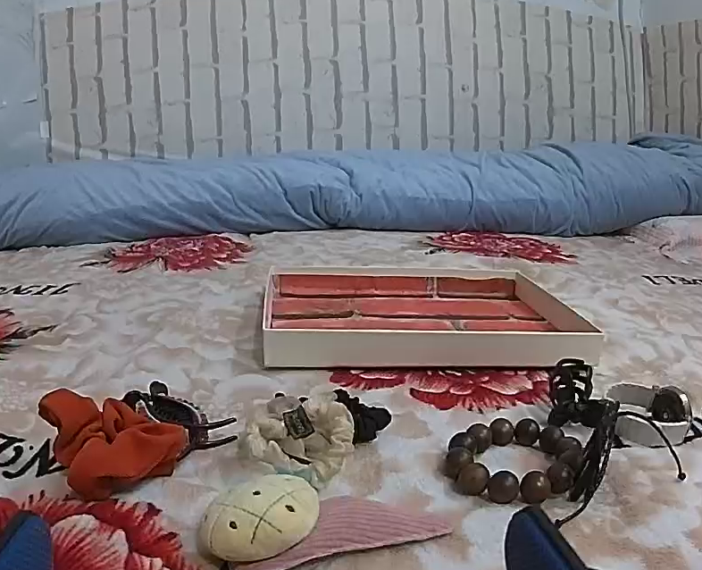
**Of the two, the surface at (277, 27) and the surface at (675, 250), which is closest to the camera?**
The surface at (675, 250), I think.

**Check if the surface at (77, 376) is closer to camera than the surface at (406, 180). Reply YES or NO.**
YES.

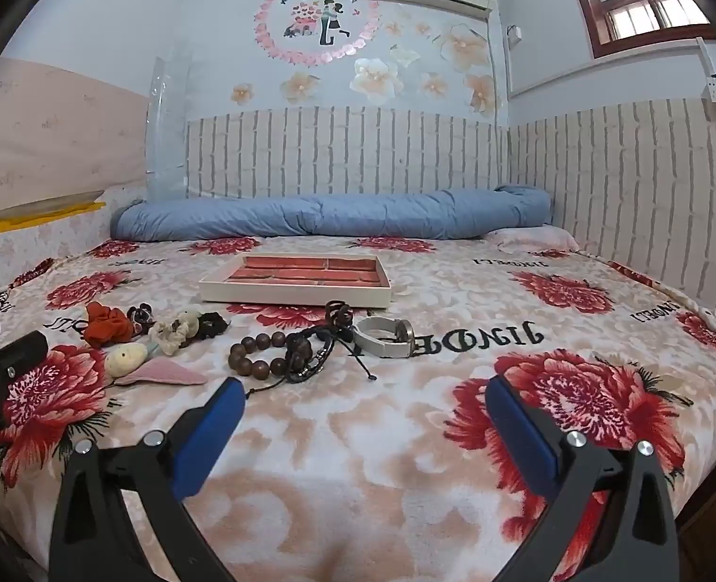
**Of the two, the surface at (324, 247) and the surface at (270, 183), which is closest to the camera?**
The surface at (324, 247), I think.

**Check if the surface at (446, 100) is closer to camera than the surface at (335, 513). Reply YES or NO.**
NO.

